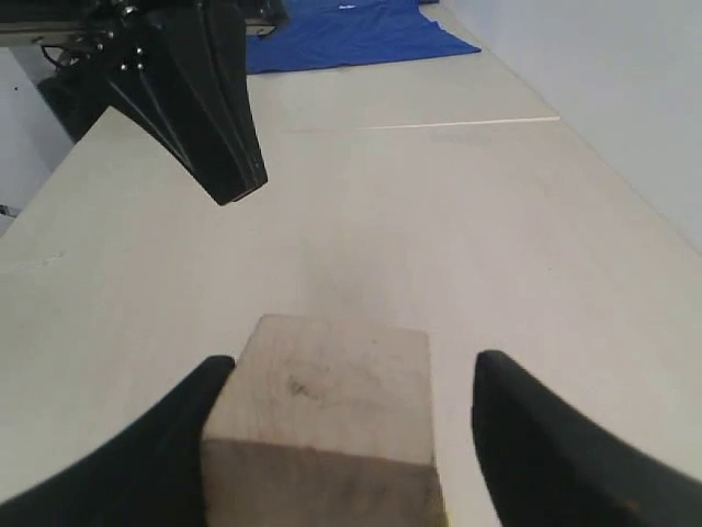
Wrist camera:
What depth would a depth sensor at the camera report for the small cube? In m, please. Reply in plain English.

0.098 m.

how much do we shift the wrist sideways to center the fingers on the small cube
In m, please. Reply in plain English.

0.005 m to the left, roughly.

